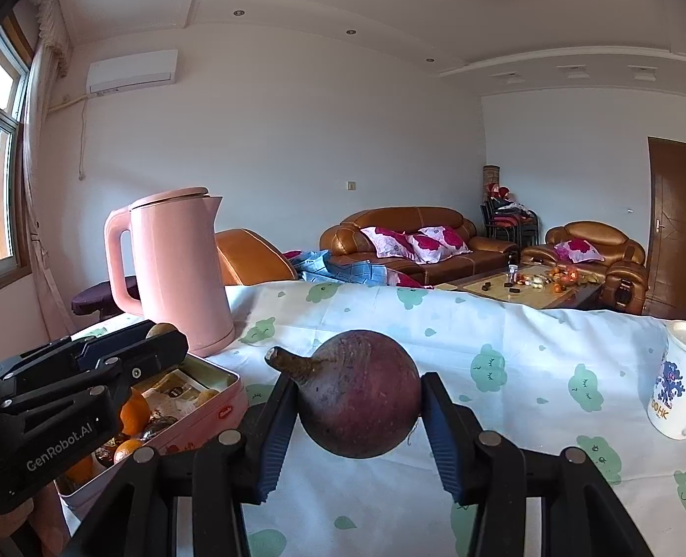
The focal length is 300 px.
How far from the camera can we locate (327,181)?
285.5 cm

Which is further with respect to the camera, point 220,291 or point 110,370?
point 220,291

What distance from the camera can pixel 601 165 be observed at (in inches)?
103.64

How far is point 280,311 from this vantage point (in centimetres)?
45.2

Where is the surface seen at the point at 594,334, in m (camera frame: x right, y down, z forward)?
(0.303, 0.061, 0.266)

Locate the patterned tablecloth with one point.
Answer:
(526, 355)

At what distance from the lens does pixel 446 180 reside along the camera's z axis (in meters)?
3.71

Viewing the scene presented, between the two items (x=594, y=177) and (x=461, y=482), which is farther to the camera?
(x=594, y=177)

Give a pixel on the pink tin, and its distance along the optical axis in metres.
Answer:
(226, 412), 0.221 metres

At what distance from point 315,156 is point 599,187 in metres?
3.54

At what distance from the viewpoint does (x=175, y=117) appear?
198.5 centimetres

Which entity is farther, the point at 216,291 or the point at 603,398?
the point at 216,291

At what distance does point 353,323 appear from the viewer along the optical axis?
0.40 metres

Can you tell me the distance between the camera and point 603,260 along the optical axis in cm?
236.2

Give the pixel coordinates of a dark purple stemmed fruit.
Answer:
[359,393]

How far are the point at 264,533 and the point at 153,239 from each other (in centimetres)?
35.1

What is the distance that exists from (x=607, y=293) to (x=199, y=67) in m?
4.26

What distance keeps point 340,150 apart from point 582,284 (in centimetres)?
247.2

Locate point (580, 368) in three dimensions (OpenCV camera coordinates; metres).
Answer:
(0.271, 0.097, 0.254)

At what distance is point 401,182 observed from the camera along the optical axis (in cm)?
333.0
